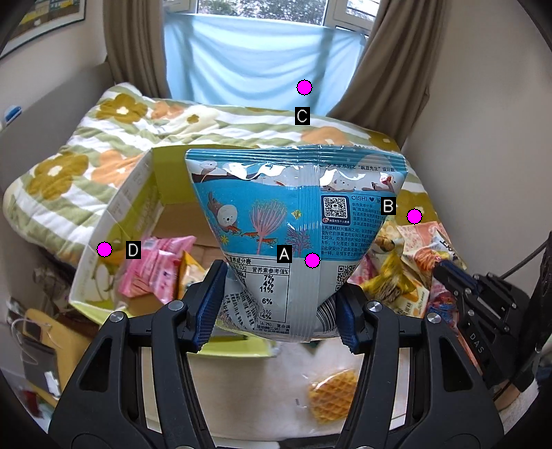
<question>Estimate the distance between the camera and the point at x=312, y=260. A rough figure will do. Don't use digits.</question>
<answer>Nine centimetres.</answer>
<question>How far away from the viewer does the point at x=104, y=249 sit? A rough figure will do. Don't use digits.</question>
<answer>Twenty-three centimetres.</answer>
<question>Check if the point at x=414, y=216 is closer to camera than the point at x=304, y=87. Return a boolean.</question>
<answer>True</answer>
